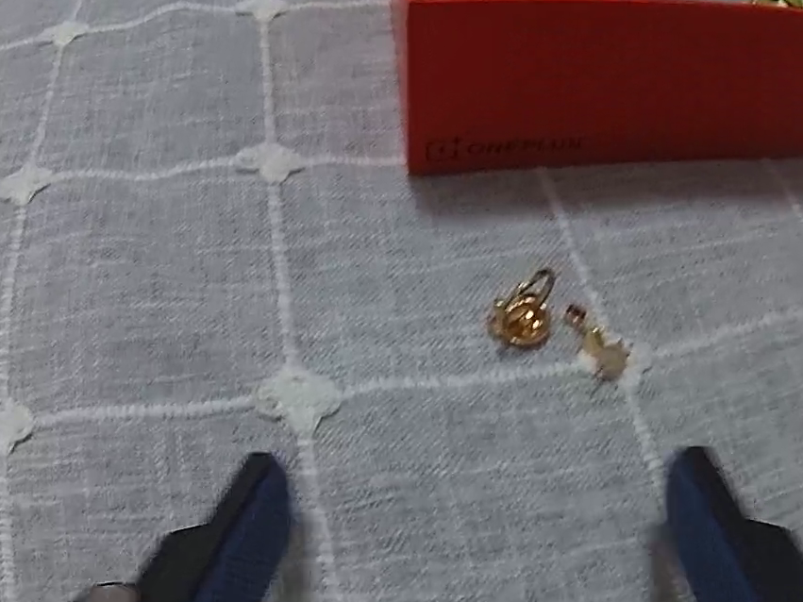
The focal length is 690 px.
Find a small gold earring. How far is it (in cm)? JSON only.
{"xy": [610, 357], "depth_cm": 14.9}
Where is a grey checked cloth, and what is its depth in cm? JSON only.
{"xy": [81, 225], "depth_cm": 15.4}
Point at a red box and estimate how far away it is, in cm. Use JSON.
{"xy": [506, 79], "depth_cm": 15.5}
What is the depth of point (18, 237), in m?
0.150
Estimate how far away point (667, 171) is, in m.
0.183
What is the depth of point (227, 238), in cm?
15.7
